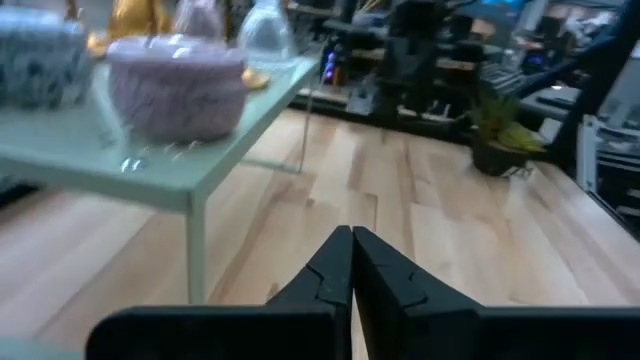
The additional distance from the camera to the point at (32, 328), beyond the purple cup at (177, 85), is 47 mm.
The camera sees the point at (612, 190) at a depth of 597 mm.
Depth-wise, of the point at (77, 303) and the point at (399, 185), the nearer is the point at (77, 303).
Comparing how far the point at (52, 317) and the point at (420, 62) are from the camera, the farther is the point at (420, 62).
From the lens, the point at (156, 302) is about 266 mm away.
